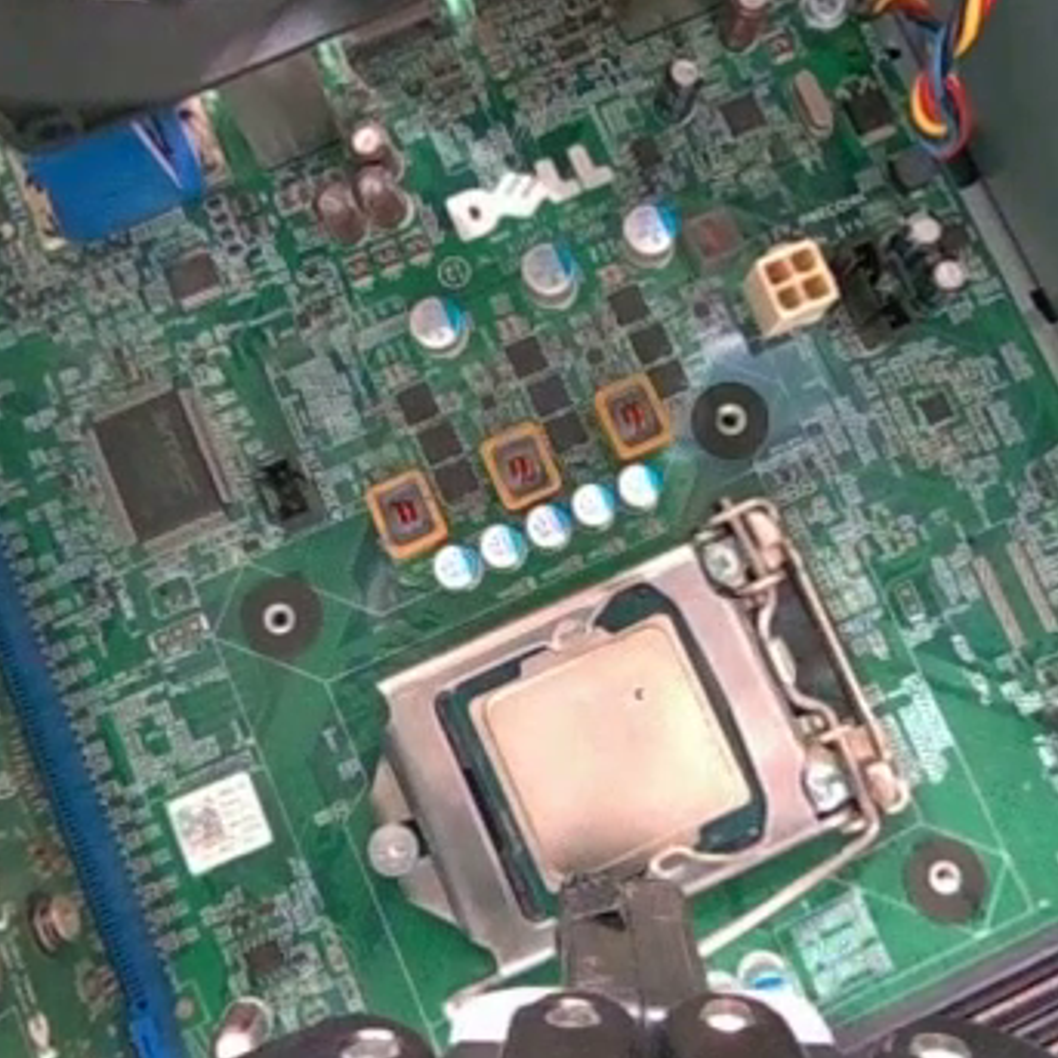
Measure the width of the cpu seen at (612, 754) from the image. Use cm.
3.2 cm
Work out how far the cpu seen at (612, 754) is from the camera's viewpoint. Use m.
0.177 m
